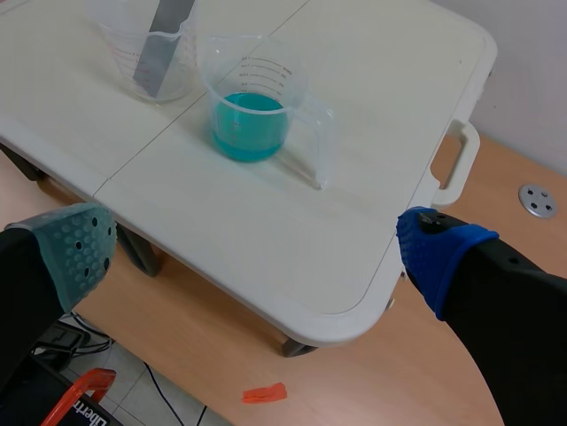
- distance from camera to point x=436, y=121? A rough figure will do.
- 439 millimeters, roughly.
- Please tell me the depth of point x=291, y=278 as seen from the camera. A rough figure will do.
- Looks like 312 millimeters.
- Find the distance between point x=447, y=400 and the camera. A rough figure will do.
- The depth is 489 millimeters.
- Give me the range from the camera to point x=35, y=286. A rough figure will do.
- The depth is 80 millimeters.
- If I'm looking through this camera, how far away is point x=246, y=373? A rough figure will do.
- Estimated at 474 millimeters.
